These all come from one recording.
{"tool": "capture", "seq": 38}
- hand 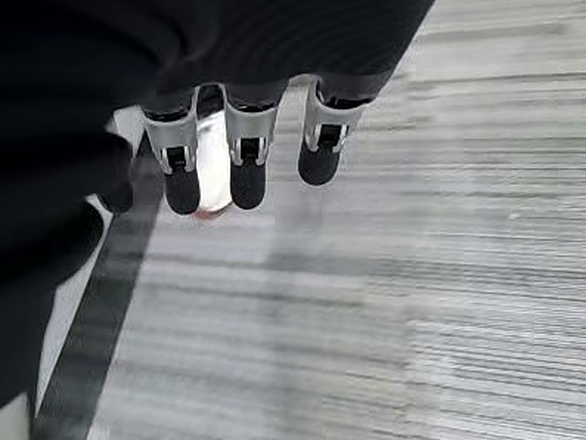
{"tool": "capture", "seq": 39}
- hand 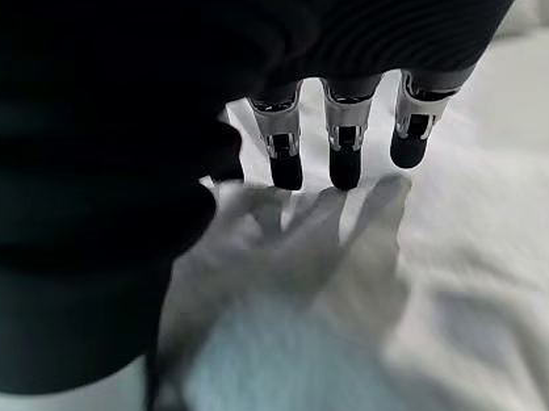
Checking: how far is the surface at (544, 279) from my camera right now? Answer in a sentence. From the viewpoint of this photo, the surface at (544, 279) is 12.4cm away.
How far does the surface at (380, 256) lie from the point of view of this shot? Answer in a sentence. The distance from the camera to the surface at (380, 256) is 16.7cm.
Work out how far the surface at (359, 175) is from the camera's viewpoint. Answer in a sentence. The surface at (359, 175) has a depth from the camera of 17.7cm.
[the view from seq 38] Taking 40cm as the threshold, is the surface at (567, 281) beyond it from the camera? yes
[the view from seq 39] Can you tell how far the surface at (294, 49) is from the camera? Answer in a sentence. The surface at (294, 49) sits 7.5cm from the camera.
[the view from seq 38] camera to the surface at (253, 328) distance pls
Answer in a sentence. The surface at (253, 328) is at a depth of 58.1cm.
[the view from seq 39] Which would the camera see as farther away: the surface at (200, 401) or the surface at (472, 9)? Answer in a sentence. Ranking the surface at (200, 401) and the surface at (472, 9) by depth, the farther comes out as the surface at (200, 401).
